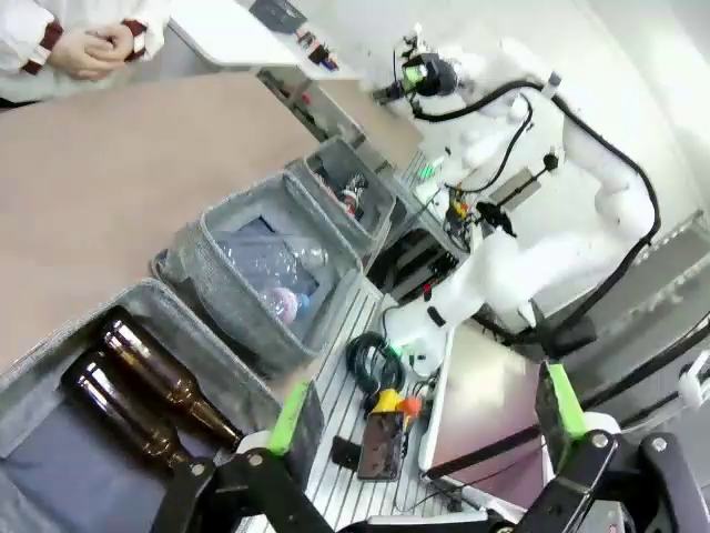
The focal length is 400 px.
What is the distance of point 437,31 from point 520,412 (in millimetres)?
3010

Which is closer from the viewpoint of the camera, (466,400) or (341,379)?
(341,379)

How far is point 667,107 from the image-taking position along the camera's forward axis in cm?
246.1

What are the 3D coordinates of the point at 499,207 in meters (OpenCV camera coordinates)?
(0.928, -0.420, 2.453)

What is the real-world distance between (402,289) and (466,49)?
214.4 cm

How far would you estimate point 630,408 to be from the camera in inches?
91.82

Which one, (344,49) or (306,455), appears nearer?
(306,455)

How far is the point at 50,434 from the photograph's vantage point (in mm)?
265

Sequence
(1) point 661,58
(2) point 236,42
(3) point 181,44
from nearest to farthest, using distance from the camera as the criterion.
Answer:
1. (3) point 181,44
2. (2) point 236,42
3. (1) point 661,58

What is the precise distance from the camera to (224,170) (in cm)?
69.1

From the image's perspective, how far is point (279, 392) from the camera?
1.652ft

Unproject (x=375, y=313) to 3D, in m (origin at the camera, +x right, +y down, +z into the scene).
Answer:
(0.052, 0.107, 1.044)

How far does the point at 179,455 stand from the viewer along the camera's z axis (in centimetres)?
32.5

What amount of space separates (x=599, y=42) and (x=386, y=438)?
3.391 meters

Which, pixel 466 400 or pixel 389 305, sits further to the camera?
pixel 389 305

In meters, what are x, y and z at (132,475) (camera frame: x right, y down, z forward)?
(-0.211, 0.192, 0.306)

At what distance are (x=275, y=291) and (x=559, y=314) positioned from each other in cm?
377.2

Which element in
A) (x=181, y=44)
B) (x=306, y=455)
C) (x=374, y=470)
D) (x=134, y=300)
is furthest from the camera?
(x=181, y=44)

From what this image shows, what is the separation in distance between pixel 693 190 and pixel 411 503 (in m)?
3.761

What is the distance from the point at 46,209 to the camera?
380 mm

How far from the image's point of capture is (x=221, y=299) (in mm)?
431

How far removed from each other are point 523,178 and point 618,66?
62.86 inches

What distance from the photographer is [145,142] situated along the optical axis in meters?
0.570
